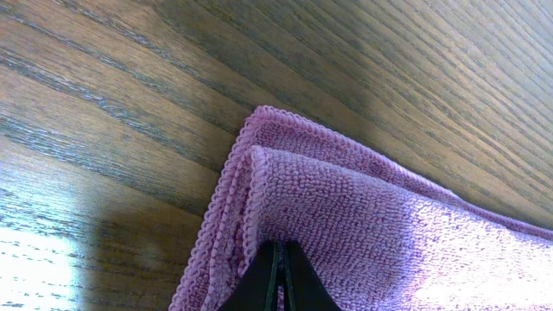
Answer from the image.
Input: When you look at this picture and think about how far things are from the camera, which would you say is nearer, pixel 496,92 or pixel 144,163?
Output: In this photo, of pixel 496,92 and pixel 144,163, the one closer to the camera is pixel 144,163.
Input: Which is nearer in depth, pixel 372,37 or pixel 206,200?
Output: For pixel 372,37 versus pixel 206,200, closer to the camera is pixel 206,200.
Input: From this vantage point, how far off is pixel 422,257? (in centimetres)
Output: Pixel 422,257 lies at roughly 11.9 centimeters from the camera.
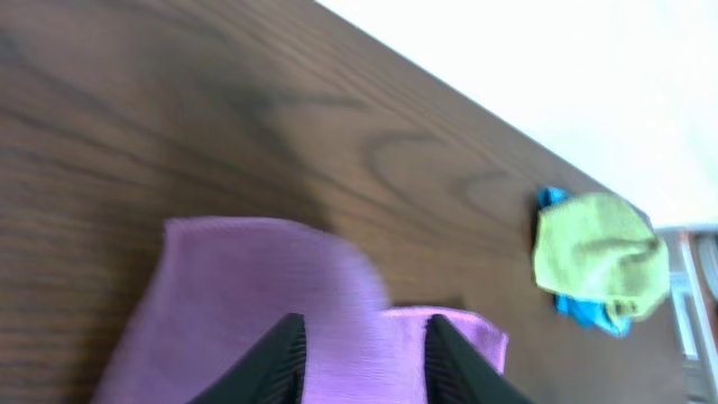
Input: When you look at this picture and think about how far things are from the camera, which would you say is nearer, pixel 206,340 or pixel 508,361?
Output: In this photo, of pixel 206,340 and pixel 508,361, the one closer to the camera is pixel 206,340.
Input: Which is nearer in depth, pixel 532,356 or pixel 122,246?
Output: For pixel 532,356 versus pixel 122,246, closer to the camera is pixel 122,246.
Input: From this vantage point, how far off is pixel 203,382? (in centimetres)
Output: Pixel 203,382 lies at roughly 16.2 centimeters from the camera.
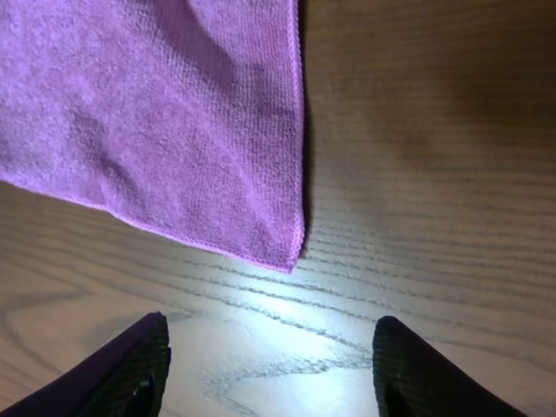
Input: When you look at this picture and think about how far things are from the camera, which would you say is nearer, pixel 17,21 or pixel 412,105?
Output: In this photo, of pixel 17,21 and pixel 412,105, the one closer to the camera is pixel 412,105.
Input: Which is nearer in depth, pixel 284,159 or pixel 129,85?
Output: For pixel 284,159 versus pixel 129,85, closer to the camera is pixel 284,159.
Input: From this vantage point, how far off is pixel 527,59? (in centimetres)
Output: Pixel 527,59 lies at roughly 14.5 centimeters from the camera.
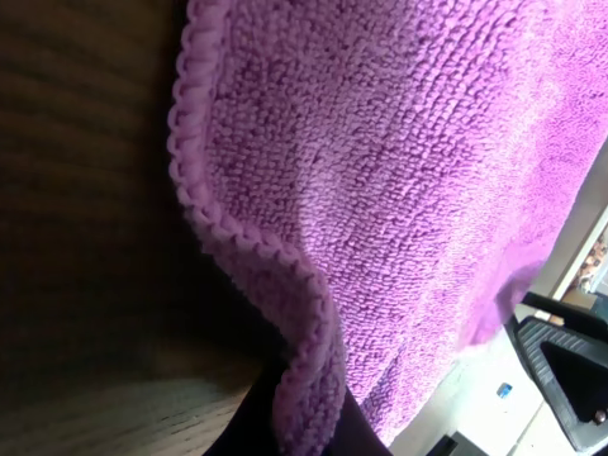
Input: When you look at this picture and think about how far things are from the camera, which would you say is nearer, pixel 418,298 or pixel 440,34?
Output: In this photo, of pixel 418,298 and pixel 440,34, the one closer to the camera is pixel 440,34.
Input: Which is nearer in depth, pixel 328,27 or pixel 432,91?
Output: For pixel 328,27 versus pixel 432,91, closer to the camera is pixel 328,27.
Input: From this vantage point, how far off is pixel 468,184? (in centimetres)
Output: Pixel 468,184 lies at roughly 14.3 centimeters from the camera.
